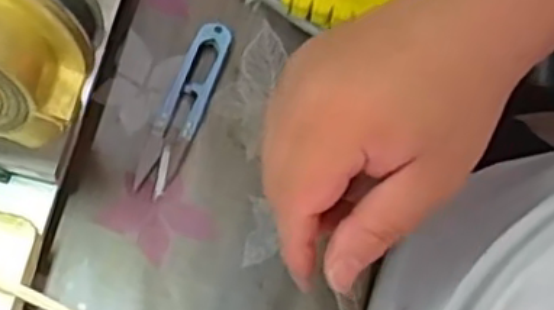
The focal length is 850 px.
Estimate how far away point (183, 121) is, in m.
0.452
